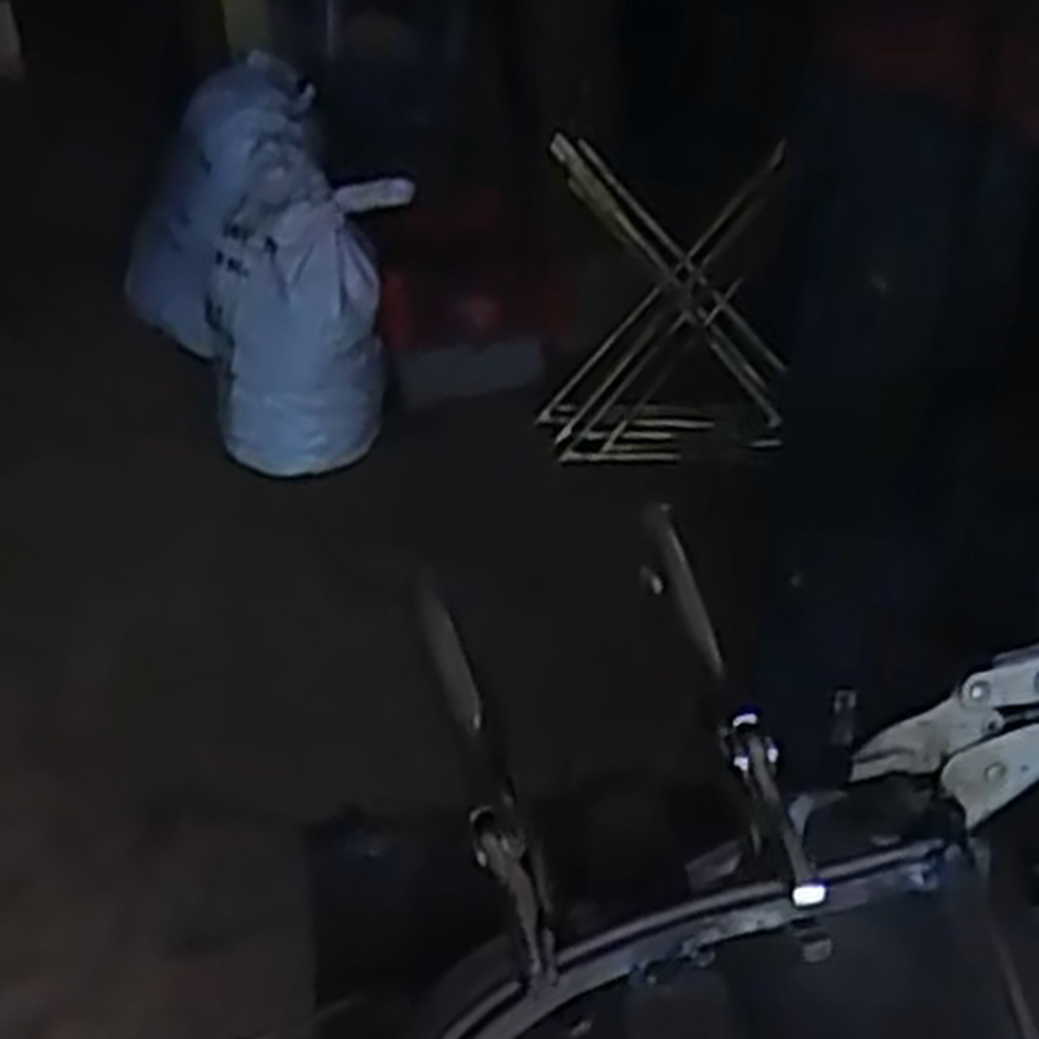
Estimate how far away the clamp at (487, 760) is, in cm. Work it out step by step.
Edges: (416, 586), (552, 985)
True span ≈ 13.1 cm
Span in pixels = √((552 − 416)² + (985 − 586)²) = 422 px
Focal length ≈ 1460 px
Distance from the camera = focal length × true span ÷ span in pixels = 1460 × 13.1 ÷ 422 = 45.3 cm
